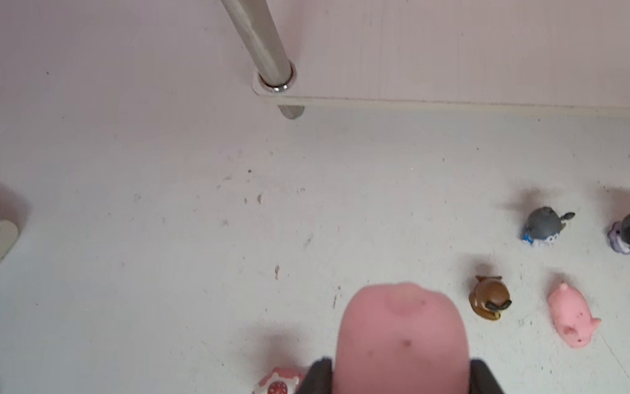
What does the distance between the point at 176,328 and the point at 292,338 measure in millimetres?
97

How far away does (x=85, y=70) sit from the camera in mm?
445

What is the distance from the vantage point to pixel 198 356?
377 mm

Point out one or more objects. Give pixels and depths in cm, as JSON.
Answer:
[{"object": "pink pig", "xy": [400, 351], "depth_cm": 8.3}]

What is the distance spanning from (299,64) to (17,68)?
0.292 meters

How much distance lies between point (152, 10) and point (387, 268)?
0.342 meters

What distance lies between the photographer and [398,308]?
3.50 inches

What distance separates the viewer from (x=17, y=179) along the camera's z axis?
0.430 m

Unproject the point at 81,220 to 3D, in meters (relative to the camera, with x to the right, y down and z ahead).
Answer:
(-0.198, 0.016, 0.414)

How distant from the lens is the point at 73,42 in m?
0.453

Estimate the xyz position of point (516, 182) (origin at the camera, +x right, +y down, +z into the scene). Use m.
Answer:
(0.193, -0.012, 0.364)

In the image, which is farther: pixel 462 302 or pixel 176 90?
pixel 176 90

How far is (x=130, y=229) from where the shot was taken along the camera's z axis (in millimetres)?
407

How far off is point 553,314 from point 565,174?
0.123m

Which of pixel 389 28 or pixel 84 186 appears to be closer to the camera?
pixel 389 28

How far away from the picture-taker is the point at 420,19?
339 millimetres

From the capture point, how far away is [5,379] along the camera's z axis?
0.396 m

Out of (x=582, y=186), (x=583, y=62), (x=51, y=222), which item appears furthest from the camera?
(x=51, y=222)
